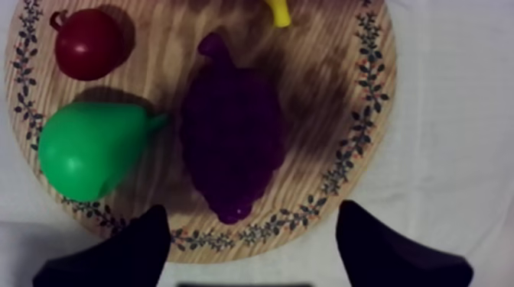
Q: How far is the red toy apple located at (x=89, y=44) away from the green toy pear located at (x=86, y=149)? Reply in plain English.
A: Measured in 3D, the distance from the red toy apple located at (x=89, y=44) to the green toy pear located at (x=86, y=149) is 6.0 cm.
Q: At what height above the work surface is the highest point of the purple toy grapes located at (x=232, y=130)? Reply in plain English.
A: The top of the purple toy grapes located at (x=232, y=130) is 4.7 cm above the work surface.
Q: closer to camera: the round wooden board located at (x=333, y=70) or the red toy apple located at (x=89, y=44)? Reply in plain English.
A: In the depth comparison of the round wooden board located at (x=333, y=70) and the red toy apple located at (x=89, y=44), the closer one is the red toy apple.
